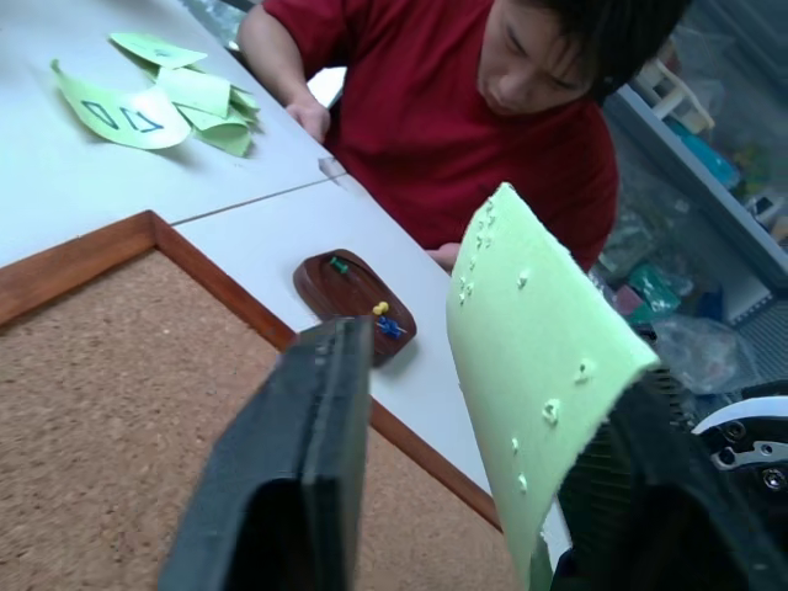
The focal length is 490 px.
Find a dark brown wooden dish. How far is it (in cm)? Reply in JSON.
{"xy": [353, 305], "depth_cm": 33.6}
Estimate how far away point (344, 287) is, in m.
0.346
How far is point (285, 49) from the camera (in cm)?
70.8
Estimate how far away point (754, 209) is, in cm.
117.4
